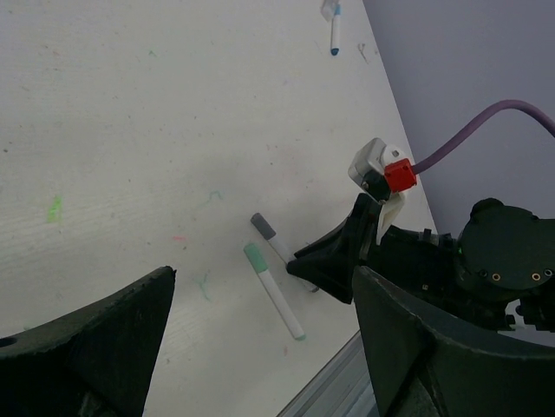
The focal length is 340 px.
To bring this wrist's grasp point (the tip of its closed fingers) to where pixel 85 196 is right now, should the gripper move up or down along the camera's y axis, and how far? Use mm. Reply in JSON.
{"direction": "up", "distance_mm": 35}

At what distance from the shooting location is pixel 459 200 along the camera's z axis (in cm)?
76.0

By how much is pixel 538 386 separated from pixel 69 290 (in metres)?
0.26

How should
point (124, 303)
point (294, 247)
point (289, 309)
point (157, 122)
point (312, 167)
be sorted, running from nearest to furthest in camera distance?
point (124, 303)
point (157, 122)
point (289, 309)
point (294, 247)
point (312, 167)

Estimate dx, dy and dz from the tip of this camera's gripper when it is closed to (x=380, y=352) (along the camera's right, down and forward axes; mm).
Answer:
(39, 21, -41)

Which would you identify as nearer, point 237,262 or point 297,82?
point 237,262

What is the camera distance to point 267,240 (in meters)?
0.38

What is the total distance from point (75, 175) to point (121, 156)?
4.0 cm

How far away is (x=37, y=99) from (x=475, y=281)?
336 millimetres

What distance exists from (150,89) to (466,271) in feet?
1.00

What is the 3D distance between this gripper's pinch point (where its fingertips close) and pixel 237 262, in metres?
0.20

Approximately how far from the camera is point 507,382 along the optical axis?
0.167 feet

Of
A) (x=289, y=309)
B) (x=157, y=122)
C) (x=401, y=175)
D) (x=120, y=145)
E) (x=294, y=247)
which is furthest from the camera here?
(x=294, y=247)

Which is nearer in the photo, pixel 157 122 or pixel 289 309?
pixel 157 122

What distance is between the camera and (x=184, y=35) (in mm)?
354

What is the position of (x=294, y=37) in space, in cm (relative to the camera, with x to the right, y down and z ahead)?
(1.7, -26.3, 51.0)

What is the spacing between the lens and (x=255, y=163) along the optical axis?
0.39 meters

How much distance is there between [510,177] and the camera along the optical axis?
0.69 metres

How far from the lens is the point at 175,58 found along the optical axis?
1.115 feet

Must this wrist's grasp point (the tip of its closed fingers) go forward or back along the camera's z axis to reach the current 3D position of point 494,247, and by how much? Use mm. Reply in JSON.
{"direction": "forward", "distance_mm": 75}

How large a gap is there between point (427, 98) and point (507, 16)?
19.4 centimetres

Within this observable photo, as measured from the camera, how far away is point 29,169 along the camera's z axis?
0.23 m

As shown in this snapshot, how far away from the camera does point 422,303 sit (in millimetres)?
99

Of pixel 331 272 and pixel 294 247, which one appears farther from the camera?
pixel 294 247

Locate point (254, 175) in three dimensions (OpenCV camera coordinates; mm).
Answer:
(-32, -41, 385)

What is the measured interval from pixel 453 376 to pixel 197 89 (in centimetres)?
35.0

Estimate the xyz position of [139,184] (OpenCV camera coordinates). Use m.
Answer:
(-0.121, -0.022, 0.284)
